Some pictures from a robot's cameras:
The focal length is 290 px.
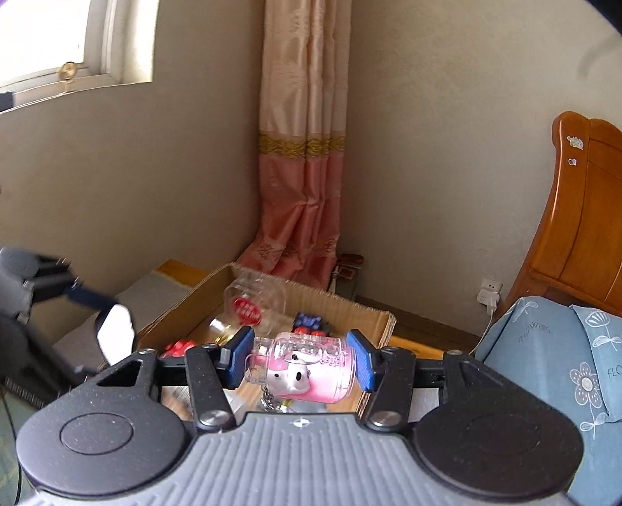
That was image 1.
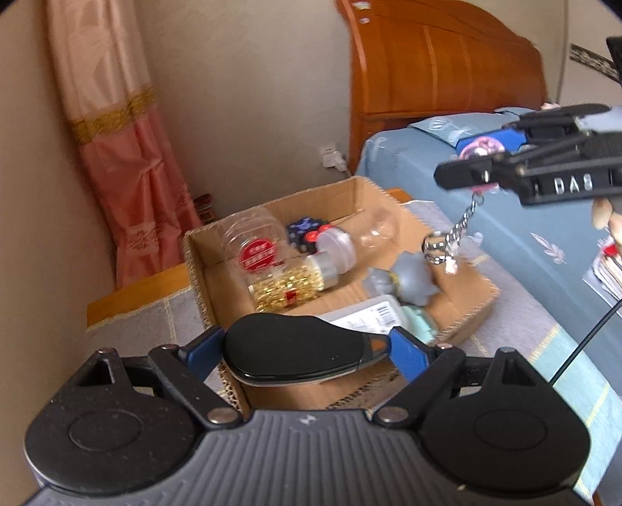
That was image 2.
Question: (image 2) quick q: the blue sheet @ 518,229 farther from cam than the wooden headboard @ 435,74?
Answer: No

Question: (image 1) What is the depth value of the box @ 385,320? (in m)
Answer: About 0.355 m

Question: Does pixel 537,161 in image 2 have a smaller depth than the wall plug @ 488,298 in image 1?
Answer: Yes

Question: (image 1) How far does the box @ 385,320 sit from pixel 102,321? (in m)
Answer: About 0.319 m

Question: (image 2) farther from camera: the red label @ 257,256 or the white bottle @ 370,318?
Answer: The red label

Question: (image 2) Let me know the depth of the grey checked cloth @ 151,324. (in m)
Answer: About 0.310 m

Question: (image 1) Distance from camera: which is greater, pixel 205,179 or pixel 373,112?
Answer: Pixel 373,112

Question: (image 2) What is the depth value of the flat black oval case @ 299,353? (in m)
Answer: About 0.133 m

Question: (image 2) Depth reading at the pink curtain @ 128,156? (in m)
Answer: About 0.550 m

